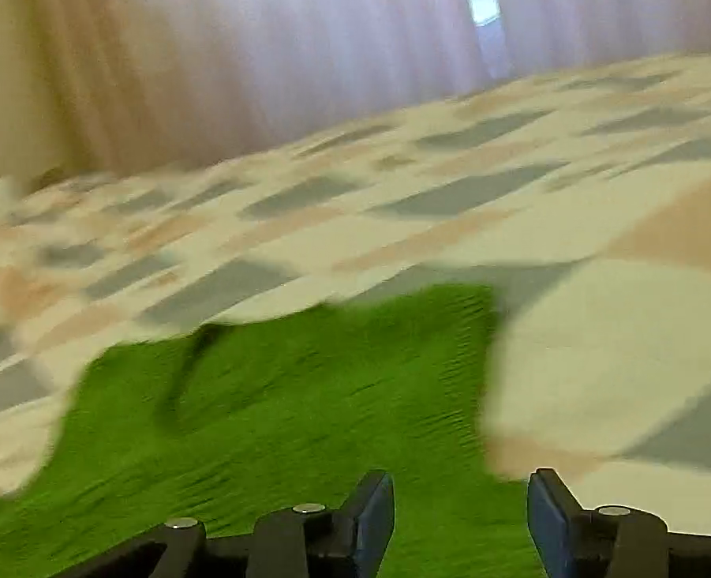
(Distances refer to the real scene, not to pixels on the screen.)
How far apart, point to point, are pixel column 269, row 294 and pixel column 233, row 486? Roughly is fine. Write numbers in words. Twenty-four centimetres
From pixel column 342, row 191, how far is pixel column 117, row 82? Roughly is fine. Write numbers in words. One hundred sixty-four centimetres
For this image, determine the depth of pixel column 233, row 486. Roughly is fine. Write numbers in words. Twenty-six centimetres
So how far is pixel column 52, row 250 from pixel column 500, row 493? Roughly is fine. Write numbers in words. Ninety-nine centimetres
